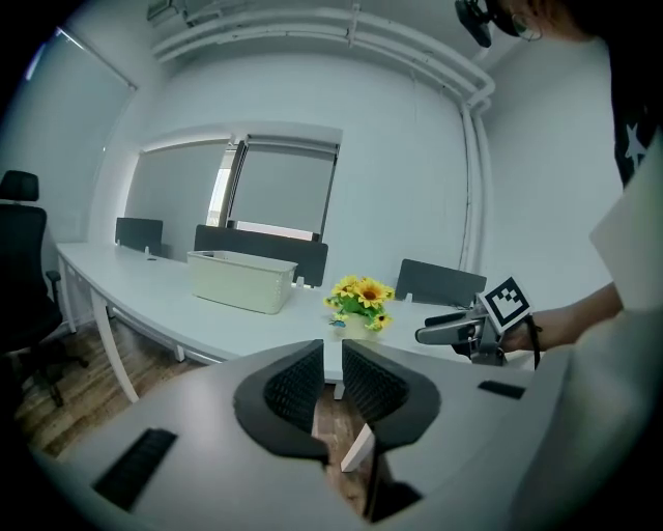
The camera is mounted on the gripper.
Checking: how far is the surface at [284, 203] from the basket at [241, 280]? about 0.769 m
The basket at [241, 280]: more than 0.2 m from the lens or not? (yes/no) yes
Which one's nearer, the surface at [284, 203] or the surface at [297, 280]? the surface at [297, 280]
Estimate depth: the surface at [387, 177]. about 0.888 m
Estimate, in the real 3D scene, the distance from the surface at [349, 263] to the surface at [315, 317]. about 0.495 m
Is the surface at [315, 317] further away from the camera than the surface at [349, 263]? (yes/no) no
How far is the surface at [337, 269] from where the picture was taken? about 0.920 m
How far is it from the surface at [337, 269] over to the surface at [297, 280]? about 0.243 m
